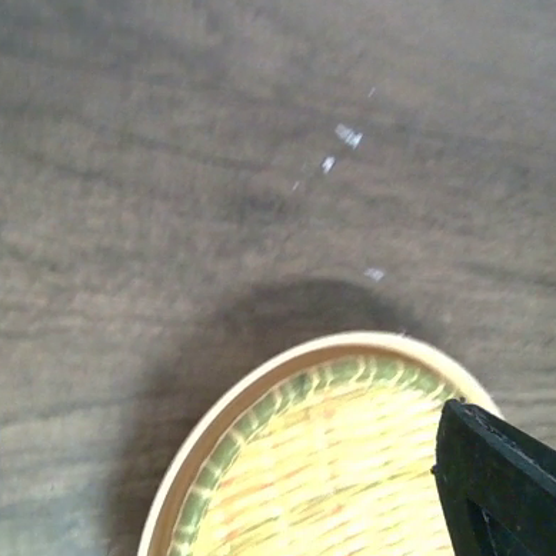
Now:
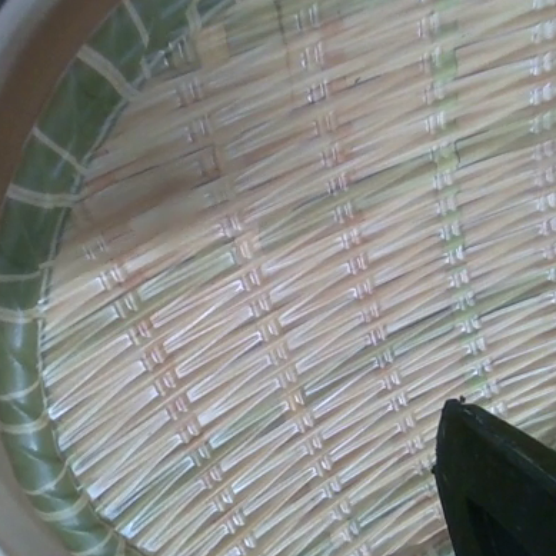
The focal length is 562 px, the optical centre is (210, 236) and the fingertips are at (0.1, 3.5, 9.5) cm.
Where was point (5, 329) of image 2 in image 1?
out of view
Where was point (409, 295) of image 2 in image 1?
out of view
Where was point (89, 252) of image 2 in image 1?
[216, 518]
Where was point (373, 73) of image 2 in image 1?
[347, 437]
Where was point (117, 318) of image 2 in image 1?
[222, 555]
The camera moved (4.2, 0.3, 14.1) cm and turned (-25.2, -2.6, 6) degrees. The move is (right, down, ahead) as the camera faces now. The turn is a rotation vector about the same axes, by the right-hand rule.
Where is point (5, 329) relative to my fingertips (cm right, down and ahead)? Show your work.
Same point in image 1: out of view, so can't triangulate
Estimated depth ≈ 9.7 cm
Right of the camera = (x − centre x) × depth ÷ focal length = (5 − 210) × 9.7 ÷ 562 = -3.5 cm
Down from the camera = (y − centre y) × depth ÷ focal length = (329 − 236) × 9.7 ÷ 562 = 1.6 cm
Offset = (right, down, depth) − fingertips = (-3.5, 1.6, 9.7) − (0.1, 3.5, 9.5) = (-3.6, -1.9, 0.2) cm
Between the fingers? maybe
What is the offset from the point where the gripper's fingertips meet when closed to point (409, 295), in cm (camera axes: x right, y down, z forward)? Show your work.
Same point in image 1: out of view, so can't triangulate
Estimated depth ≈ 14.4 cm
Right of the camera = (x − centre x) × depth ÷ focal length = (409 − 210) × 14.4 ÷ 562 = 5.1 cm
Down from the camera = (y − centre y) × depth ÷ focal length = (295 − 236) × 14.4 ÷ 562 = 1.5 cm
Offset = (right, down, depth) − fingertips = (5.1, 1.5, 14.4) − (0.1, 3.5, 9.5) = (5.0, -2.0, 4.9) cm
Between the fingers? no
